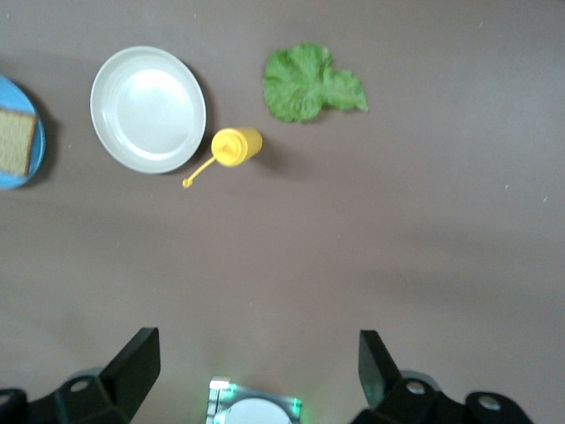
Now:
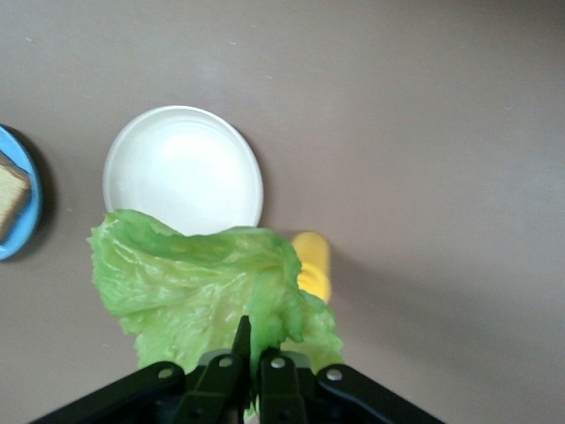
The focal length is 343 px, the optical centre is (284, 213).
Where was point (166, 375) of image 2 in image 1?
on the gripper
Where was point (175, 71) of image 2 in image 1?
[126, 22]
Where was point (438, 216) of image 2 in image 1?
[331, 98]
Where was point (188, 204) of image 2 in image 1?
[156, 122]
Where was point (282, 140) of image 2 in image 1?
[213, 62]
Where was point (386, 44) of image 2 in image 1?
out of view
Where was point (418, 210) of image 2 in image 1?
[316, 96]
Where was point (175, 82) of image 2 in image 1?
[128, 31]
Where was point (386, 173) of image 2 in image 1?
[290, 73]
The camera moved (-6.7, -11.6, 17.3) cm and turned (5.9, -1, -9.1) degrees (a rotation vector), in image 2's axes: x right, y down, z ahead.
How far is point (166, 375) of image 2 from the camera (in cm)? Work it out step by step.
Match in image 1: it moves with the camera, so can't triangulate
Depth ≈ 10.9 cm
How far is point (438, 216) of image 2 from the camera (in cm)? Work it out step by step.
Match in image 1: (331, 98)
Lens distortion: small
With the camera's turn undone = (331, 98) rotated by (-5.9, 1, 9.1) degrees = (350, 145)
Disparity in x = 350 - 438 = -88 px
Pixels from centre = 350 - 284 = 66 px
Depth = (focal length · move right - pixels from centre · move ahead) / disparity = (343 · (-6.7) - 66 · 17.3) / (-88) = (-2298.1 - 1141.8) / (-88) = -3439.9 / (-88) = 39.1 cm
